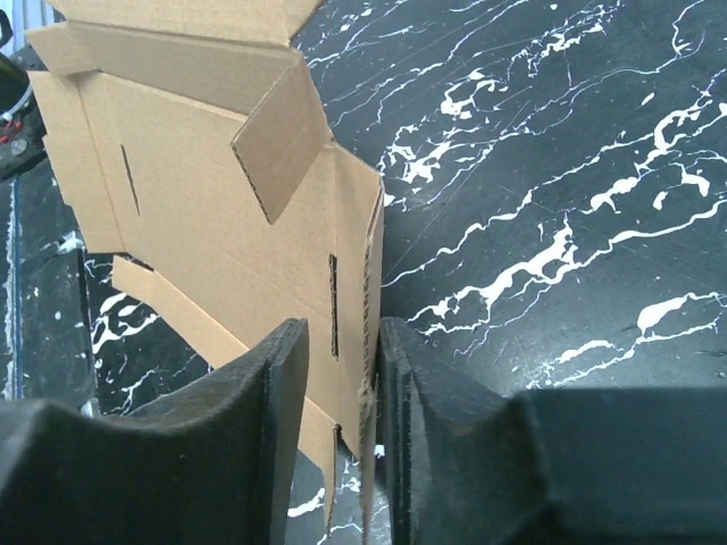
larger camera distance the point at (187, 99) or the point at (562, 87):
point at (562, 87)
larger camera distance the point at (5, 157) or the point at (172, 219):
point at (5, 157)
larger camera distance the point at (650, 337) or the point at (97, 84):
point at (97, 84)
